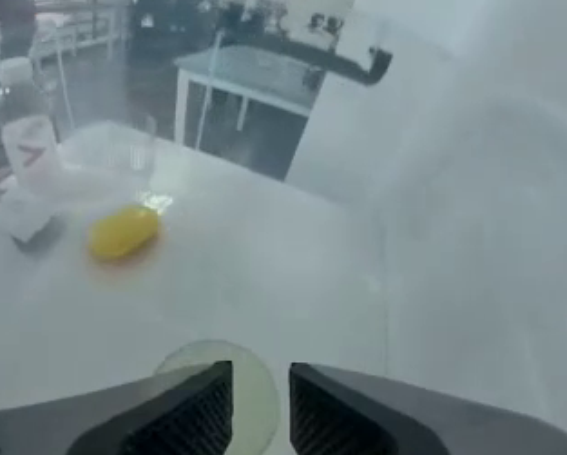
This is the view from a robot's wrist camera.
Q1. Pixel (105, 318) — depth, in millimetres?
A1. about 261 millimetres

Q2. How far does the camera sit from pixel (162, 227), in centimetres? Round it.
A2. about 36 centimetres

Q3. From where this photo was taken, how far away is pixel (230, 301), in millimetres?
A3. about 335 millimetres

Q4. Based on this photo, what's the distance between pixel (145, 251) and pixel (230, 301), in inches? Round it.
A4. about 5 inches

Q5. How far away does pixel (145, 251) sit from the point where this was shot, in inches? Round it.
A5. about 13 inches

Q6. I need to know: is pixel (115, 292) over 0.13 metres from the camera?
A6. yes

